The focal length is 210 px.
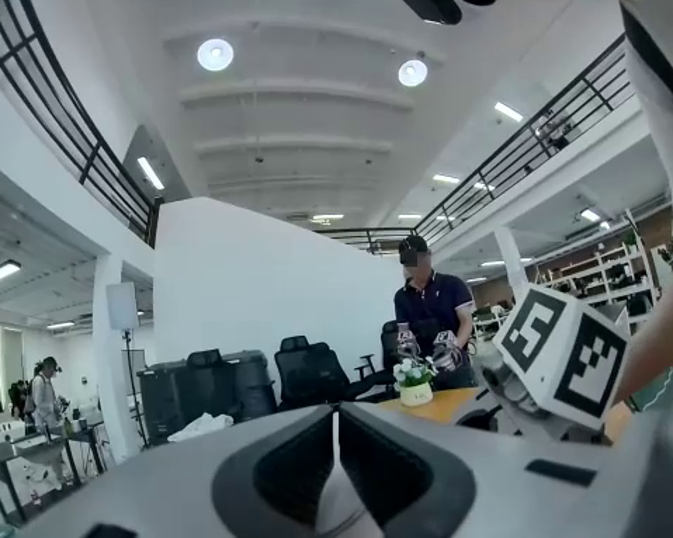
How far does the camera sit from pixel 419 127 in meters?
5.283

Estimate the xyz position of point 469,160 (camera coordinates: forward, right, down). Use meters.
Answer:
(5.984, 4.242, -3.618)

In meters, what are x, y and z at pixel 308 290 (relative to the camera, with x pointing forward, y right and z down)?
(3.153, -0.423, 0.312)

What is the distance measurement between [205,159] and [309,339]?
5908mm

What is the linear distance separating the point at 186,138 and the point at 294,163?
10.264 feet

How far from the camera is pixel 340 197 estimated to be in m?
8.290

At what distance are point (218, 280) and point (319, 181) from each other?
5563 mm

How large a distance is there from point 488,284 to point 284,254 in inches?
366.54

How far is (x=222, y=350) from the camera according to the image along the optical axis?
2547 millimetres

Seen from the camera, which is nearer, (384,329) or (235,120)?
(384,329)

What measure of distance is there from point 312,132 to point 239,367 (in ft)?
19.617

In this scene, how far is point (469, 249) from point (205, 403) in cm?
585.6

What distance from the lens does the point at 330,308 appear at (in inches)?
123.74

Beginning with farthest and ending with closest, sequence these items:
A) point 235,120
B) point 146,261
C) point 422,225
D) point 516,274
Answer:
point 422,225 → point 235,120 → point 516,274 → point 146,261

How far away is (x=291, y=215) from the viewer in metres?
8.635

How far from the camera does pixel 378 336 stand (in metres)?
3.178

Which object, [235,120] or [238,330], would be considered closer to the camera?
[238,330]

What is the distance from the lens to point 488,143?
526.6cm

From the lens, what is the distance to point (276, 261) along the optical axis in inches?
125.33

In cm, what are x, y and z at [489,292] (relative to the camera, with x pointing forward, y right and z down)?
(834.8, 692.4, 89.3)

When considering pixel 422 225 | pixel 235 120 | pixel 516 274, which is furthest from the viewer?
pixel 422 225

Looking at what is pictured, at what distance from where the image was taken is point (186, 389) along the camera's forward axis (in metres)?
1.629
